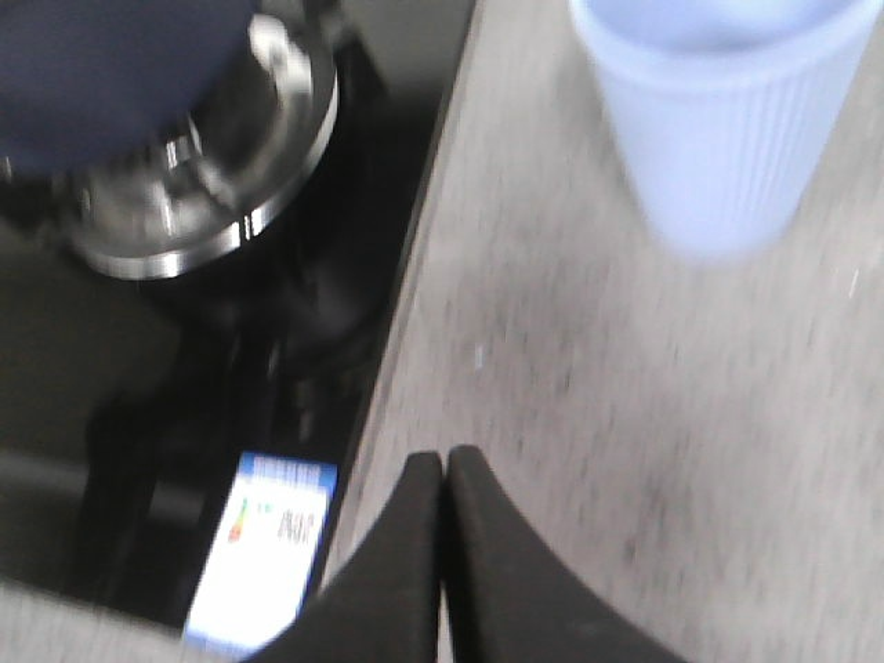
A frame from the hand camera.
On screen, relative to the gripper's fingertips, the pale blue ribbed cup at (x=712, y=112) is higher.
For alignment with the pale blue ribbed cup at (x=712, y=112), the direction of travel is right.
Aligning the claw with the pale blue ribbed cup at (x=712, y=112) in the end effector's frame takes 7 centimetres to the right and 6 centimetres up.
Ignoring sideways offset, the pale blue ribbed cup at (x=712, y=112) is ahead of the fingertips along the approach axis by 9 centimetres.
